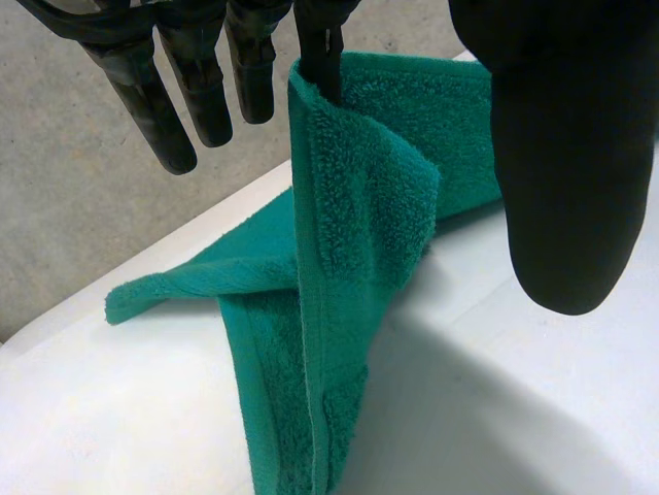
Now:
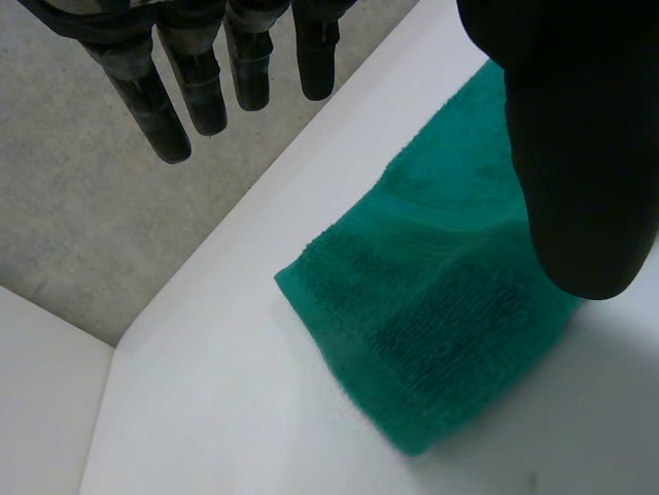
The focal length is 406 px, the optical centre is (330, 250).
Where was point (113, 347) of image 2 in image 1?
[1, 342]
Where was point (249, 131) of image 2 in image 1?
[209, 164]
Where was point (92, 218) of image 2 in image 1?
[21, 205]
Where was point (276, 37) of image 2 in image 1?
hidden
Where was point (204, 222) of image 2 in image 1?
[139, 238]
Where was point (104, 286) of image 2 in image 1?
[12, 276]
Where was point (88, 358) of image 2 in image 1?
out of view
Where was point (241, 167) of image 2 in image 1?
[191, 195]
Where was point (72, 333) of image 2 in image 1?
out of view
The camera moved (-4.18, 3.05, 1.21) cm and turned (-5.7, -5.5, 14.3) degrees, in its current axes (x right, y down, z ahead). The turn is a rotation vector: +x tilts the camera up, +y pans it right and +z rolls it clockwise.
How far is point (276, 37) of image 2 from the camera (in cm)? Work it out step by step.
Same point in image 1: hidden, so can't triangulate
Depth ≈ 61.2 cm
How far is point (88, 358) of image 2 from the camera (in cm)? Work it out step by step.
Same point in image 1: out of view, so can't triangulate
Depth ≈ 56.3 cm
